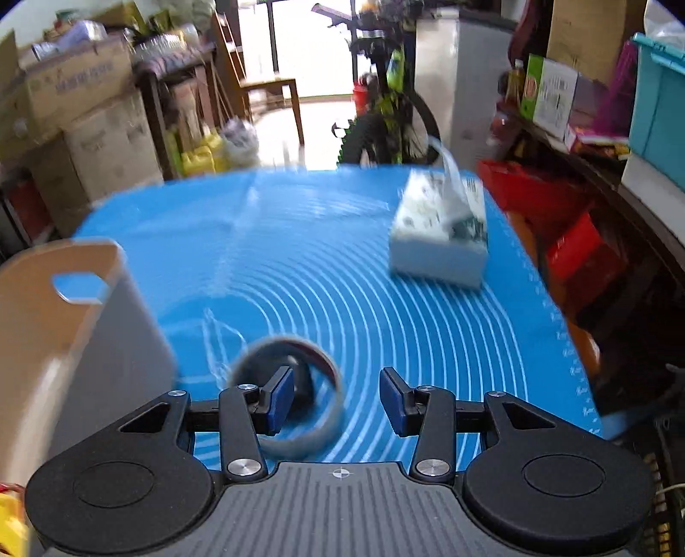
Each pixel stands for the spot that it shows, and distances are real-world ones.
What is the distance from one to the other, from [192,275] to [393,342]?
21.3cm

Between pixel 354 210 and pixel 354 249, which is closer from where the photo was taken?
pixel 354 249

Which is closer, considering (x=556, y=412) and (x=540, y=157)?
(x=556, y=412)

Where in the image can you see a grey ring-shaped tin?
(334, 415)

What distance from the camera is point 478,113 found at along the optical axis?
1011mm

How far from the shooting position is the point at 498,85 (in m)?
0.893

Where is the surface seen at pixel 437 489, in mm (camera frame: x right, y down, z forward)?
(18, 35, 51)

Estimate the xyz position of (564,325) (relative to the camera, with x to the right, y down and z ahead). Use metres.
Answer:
(0.205, 0.023, 0.245)

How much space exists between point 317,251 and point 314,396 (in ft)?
0.540

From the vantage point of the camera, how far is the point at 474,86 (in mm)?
937

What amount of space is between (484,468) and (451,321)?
0.213 meters

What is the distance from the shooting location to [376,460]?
183 mm

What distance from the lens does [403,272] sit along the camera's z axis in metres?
0.296

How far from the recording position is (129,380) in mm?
151

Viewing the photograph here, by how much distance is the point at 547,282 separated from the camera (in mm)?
484

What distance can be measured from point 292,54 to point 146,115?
200.3cm

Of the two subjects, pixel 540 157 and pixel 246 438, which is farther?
pixel 540 157

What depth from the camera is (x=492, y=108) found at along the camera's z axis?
0.977 metres
